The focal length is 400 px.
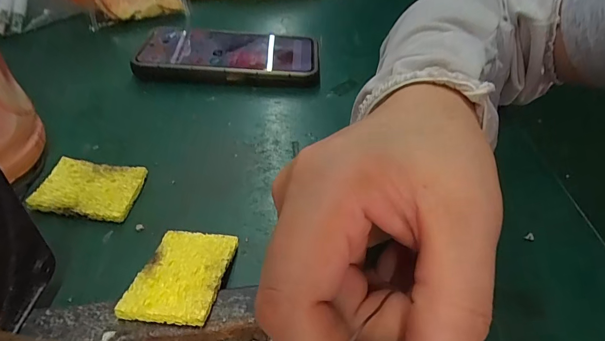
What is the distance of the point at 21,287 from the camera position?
16.9 centimetres

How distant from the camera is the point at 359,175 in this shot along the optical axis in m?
0.113

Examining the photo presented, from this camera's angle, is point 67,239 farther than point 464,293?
Yes

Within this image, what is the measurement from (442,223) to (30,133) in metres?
0.243

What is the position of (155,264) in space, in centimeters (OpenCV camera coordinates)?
(-7.0, 4.5, 19.0)

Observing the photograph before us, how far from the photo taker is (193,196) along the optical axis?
9.46 inches

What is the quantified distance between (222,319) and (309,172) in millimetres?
94

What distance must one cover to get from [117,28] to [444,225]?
0.405 metres

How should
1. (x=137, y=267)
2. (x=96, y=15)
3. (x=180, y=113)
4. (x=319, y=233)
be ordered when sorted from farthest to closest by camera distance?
(x=96, y=15), (x=180, y=113), (x=137, y=267), (x=319, y=233)

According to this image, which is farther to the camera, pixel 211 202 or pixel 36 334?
pixel 211 202

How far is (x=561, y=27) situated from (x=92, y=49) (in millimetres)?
393

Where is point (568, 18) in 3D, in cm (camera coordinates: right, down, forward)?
(16.8, -9.6, 25.2)

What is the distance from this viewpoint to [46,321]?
6.65 inches

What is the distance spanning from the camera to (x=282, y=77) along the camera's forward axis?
328mm

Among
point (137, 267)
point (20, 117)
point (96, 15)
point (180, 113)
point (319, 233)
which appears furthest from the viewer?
point (96, 15)

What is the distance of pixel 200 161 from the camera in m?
0.264

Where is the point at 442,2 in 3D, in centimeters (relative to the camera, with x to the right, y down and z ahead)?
(11.1, -13.3, 31.7)

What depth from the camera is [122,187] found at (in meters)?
0.236

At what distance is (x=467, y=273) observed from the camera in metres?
0.107

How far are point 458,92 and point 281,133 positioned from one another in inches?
5.84

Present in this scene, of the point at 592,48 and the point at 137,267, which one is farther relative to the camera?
the point at 592,48

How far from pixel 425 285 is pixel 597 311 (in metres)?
0.148

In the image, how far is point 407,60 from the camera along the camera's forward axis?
17.7 cm
